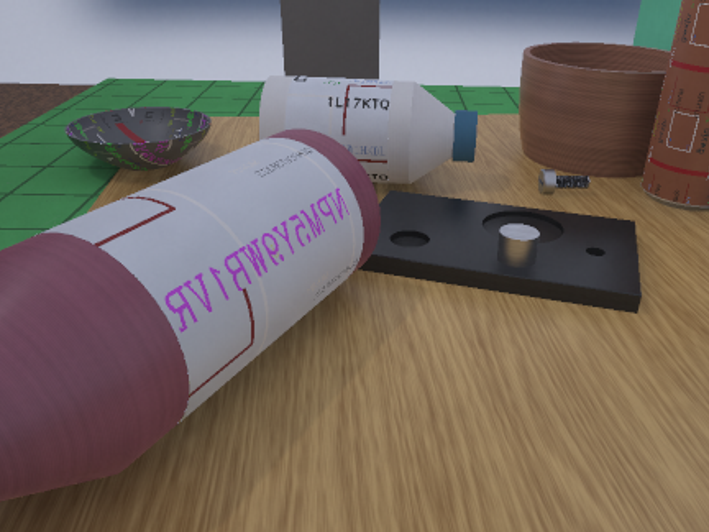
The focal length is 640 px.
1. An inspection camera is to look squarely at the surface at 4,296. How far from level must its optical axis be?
60°
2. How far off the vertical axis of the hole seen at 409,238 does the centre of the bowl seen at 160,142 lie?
21.4 cm
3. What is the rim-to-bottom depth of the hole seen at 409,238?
0.3 cm
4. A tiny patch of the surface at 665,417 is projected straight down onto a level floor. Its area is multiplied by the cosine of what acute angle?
0°
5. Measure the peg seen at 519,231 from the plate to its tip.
1.3 cm
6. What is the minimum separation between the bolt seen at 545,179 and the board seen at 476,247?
4.0 cm
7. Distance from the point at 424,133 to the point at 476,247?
9.5 cm
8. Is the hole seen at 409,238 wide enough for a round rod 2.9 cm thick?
no
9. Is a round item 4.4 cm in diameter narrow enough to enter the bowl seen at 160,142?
yes
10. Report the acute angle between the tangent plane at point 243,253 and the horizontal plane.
55°
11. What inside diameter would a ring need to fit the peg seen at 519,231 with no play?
1.8 cm
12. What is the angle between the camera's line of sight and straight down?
63°
